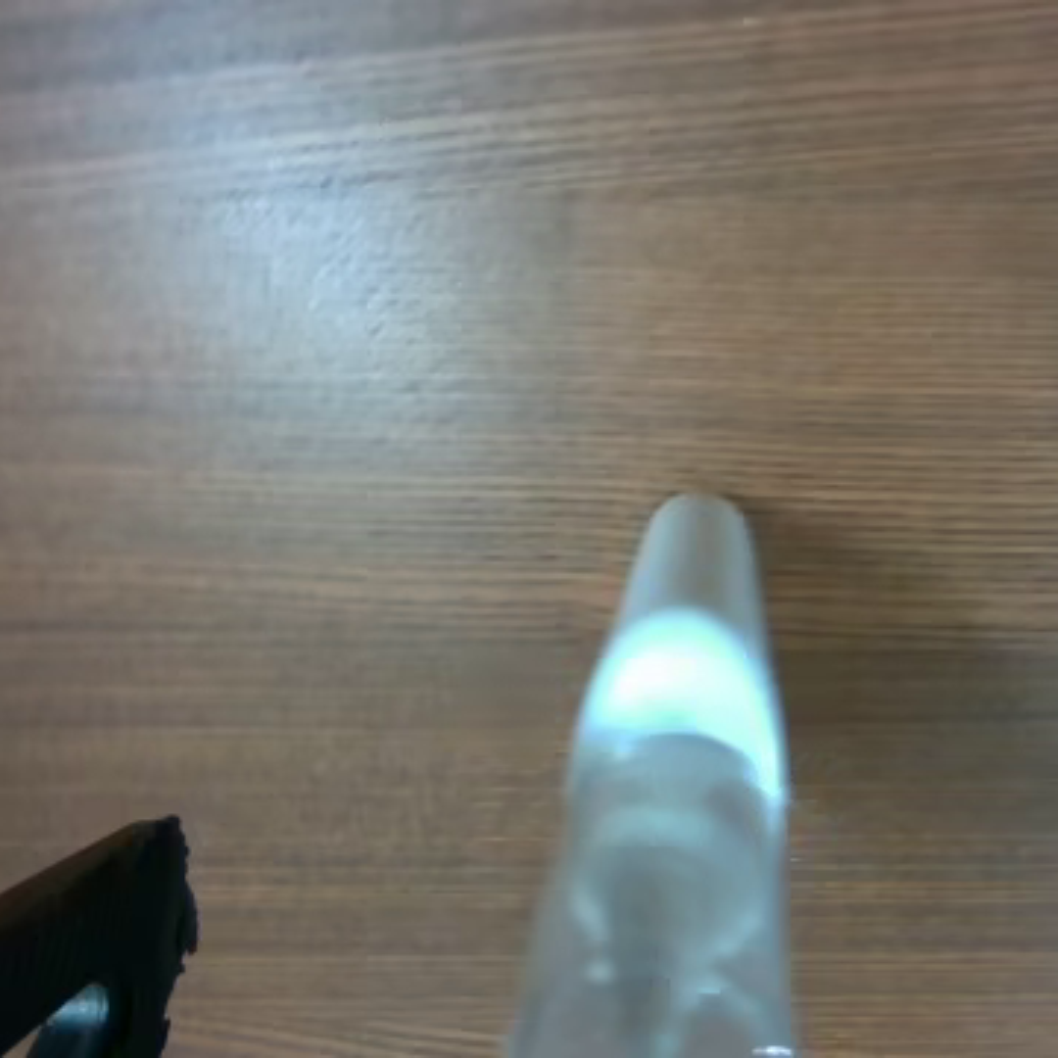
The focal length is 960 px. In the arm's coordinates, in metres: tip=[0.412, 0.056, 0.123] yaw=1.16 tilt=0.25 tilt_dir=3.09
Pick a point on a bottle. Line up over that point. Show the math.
Bottle: at (659, 930)
Spot straight below the gripper: (660, 766)
Gap right in the picture ≈ 0.001 m
Gap up in the picture ≈ -0.010 m
Picture right, in the arm's axes = (cos(yaw), sin(yaw)) = (cos(1.16), sin(1.16)) = (0.399, 0.917)
Picture up, in the arm's axes = (-sin(yaw), cos(yaw)) = (-0.917, 0.399)
Move = gap right × picture right + gap up × picture up = 0.001 × (0.399, 0.917) + (-0.010) × (-0.917, 0.399) = (0.010, -0.003) m
Goal = tip + move = (0.412, 0.056) + (0.010, -0.003) = (0.422, 0.053) m
Distance to move = √(0.010² + (-0.003)²) = 0.010 m
Lined up to begin with (within 0.02 m)? 0.010 < 0.02, so yes
